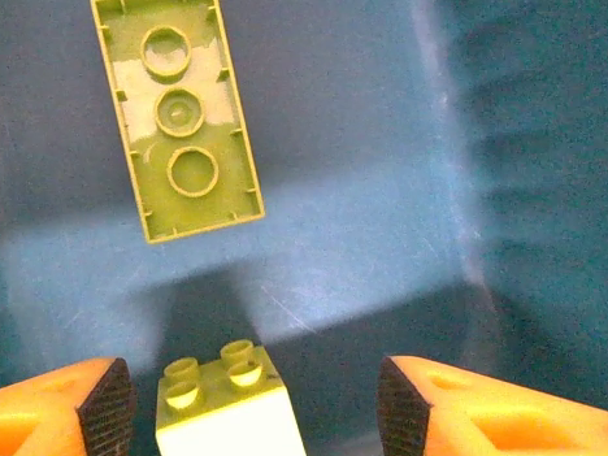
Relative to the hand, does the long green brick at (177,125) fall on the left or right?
left
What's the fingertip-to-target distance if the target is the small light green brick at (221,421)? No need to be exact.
3 centimeters
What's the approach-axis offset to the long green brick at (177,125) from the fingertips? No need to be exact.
6 centimeters
